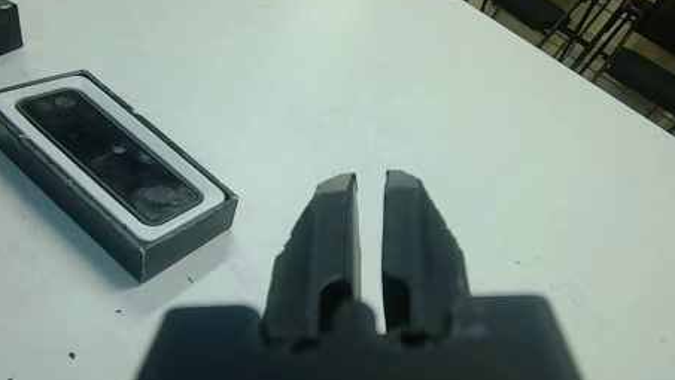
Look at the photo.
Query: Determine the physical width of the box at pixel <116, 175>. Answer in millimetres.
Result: Approximately 53 mm.
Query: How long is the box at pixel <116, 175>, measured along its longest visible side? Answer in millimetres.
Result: Approximately 109 mm.
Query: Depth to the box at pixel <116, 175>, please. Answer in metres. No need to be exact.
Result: Approximately 0.18 m.
